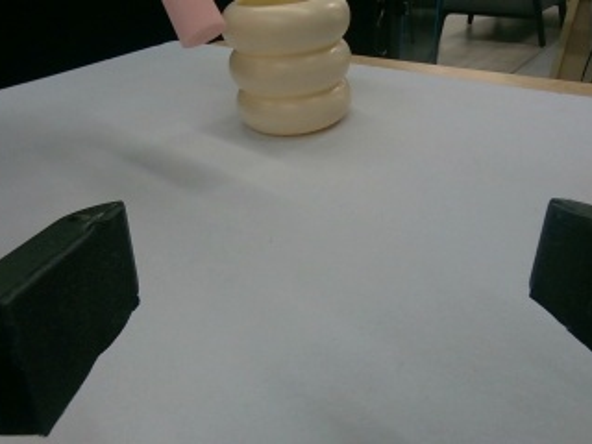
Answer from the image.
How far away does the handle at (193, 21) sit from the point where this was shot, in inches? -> Somewhere near 9.7 in.
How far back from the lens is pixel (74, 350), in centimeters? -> 7.0 cm or so.
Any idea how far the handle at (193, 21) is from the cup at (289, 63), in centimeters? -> Just about 8.1 cm.
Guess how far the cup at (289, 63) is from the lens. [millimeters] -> It's roughly 302 mm from the lens.
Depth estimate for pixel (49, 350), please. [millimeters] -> 64 mm.
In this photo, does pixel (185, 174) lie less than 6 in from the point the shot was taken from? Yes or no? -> no
